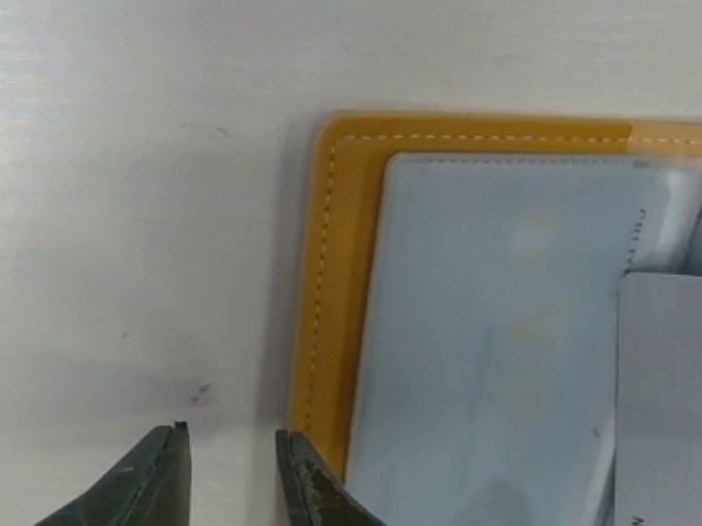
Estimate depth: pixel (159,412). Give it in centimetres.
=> Somewhere near 15.9 cm.
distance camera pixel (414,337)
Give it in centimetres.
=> Looks like 16.3 cm.
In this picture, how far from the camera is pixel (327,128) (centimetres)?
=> Maybe 14.6 cm.
